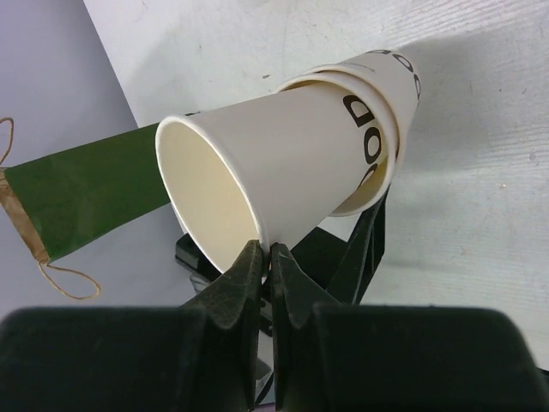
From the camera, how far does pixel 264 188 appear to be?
138 millimetres

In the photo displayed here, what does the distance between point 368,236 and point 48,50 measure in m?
0.723

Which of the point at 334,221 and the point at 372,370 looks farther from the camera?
the point at 334,221

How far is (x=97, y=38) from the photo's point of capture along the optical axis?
70.0 cm

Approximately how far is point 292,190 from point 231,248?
0.067m

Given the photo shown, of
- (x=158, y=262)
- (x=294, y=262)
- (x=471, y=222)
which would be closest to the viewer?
(x=294, y=262)

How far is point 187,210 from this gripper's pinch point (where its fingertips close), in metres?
0.069

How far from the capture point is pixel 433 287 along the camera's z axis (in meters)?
0.372

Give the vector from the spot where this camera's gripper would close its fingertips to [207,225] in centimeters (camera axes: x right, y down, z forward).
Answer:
(-3.6, -0.7, 5.3)

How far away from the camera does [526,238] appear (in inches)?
11.24

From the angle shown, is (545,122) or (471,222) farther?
(471,222)

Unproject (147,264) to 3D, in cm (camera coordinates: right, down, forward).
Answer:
(-28.6, 13.6, 76.6)

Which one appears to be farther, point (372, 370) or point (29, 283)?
point (29, 283)

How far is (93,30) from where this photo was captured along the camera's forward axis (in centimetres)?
69.5

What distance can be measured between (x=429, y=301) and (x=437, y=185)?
14.6 centimetres

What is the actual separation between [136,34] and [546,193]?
592 mm

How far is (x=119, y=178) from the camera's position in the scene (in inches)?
17.20

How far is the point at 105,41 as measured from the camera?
2.073ft

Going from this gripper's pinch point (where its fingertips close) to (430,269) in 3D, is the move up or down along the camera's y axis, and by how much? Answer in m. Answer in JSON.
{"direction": "down", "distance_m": 0.052}

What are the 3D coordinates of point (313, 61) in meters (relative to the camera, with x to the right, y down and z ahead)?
(0.043, -0.150, 0.352)

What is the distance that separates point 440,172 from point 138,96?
1.811 ft

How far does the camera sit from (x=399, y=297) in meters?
0.412

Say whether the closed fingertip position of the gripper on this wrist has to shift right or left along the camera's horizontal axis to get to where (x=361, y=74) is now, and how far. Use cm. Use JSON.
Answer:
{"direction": "right", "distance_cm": 5.3}

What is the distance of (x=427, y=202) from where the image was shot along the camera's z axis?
0.334 metres

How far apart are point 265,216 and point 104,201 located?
0.355 meters

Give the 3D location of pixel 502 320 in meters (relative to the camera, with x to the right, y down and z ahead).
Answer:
(0.023, 0.011, 0.033)

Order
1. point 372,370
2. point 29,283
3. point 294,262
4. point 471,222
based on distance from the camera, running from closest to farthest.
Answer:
1. point 372,370
2. point 294,262
3. point 471,222
4. point 29,283
